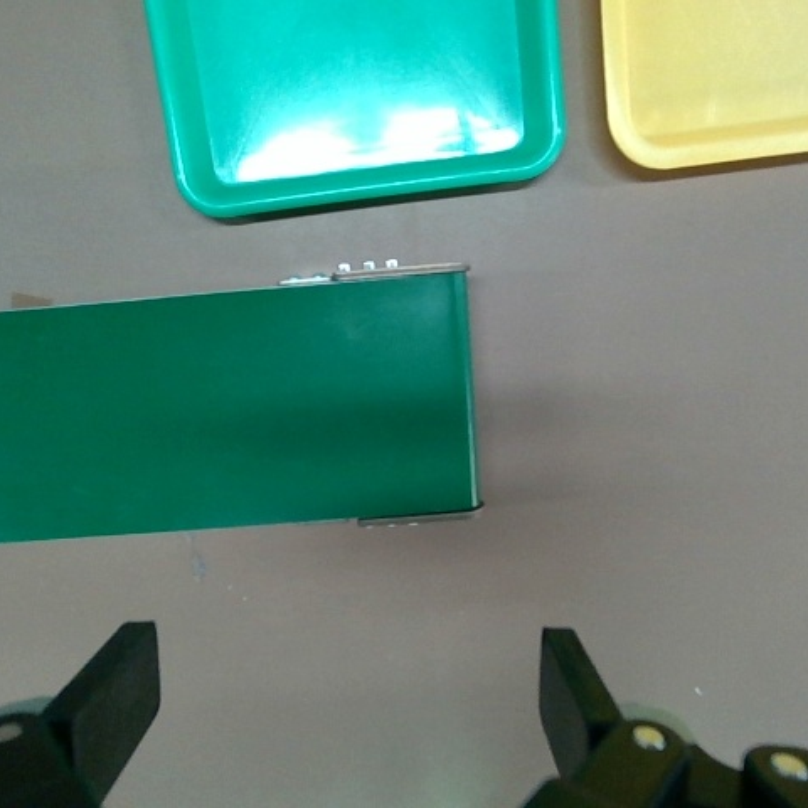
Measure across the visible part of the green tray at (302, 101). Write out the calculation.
Real size ≈ 25.2 cm
Edges: (164, 108), (561, 108)
Apparent size = 561 − 164 = 397 px
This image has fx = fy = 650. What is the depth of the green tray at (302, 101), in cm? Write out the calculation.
Distance from the camera = focal length × real size / apparent size = 650 × 25.2 / 397 = 41.3 cm
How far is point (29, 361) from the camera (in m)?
0.396
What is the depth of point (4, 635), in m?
0.520
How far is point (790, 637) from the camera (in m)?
0.510
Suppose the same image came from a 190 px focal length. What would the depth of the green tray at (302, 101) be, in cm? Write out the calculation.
Distance from the camera = focal length × real size / apparent size = 190 × 25.2 / 397 = 12.1 cm
